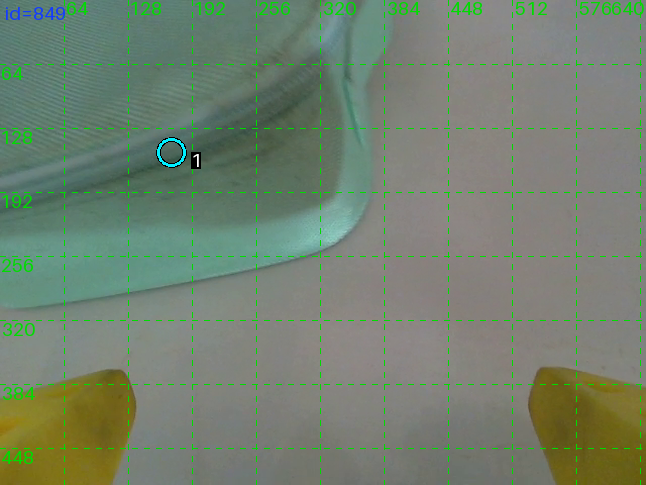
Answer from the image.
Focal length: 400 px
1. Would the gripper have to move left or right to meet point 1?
Left, I think.
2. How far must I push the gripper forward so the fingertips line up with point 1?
Roughly 5.1cm ahead of the tips.
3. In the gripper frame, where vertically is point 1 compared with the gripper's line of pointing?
Point 1 is 4.4cm up.
